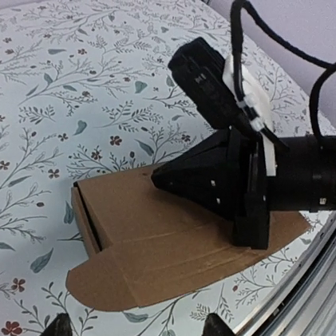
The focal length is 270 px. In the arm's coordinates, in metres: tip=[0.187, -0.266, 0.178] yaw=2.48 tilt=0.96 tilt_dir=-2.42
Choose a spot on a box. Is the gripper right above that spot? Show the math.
Box: at (156, 239)
Spot straight below the gripper: (91, 324)
Offset right in the image ~ 0.033 m
Offset up in the image ~ 0.062 m
Image right, in the arm's axes = (cos(yaw), sin(yaw)) = (cos(2.48), sin(2.48)) = (-0.789, 0.614)
Image up, in the arm's axes = (-sin(yaw), cos(yaw)) = (-0.614, -0.789)
Move = offset right * image right + offset up * image up = 0.033 * (-0.789, 0.614) + 0.062 * (-0.614, -0.789) = (-0.064, -0.029) m
New position = tip + move = (0.187, -0.266) + (-0.064, -0.029) = (0.123, -0.295) m
Length of the move = sqrt((-0.064)**2 + (-0.029)**2) = 0.070 m
Lined up (within 0.02 m)? 0.070 >= 0.02, so no
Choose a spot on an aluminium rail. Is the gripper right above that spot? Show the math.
Aluminium rail: at (331, 295)
Spot straight below the gripper: (91, 324)
Offset right in the image ~ 0.351 m
Offset up in the image ~ 0.011 m
Image right, in the arm's axes = (cos(yaw), sin(yaw)) = (cos(2.48), sin(2.48)) = (-0.789, 0.614)
Image up, in the arm's axes = (-sin(yaw), cos(yaw)) = (-0.614, -0.789)
Move = offset right * image right + offset up * image up = 0.351 * (-0.789, 0.614) + 0.011 * (-0.614, -0.789) = (-0.284, 0.207) m
New position = tip + move = (0.187, -0.266) + (-0.284, 0.207) = (-0.097, -0.059) m
Length of the move = sqrt((-0.284)**2 + 0.207**2) = 0.351 m
Lined up (within 0.02 m)? 0.351 >= 0.02, so no
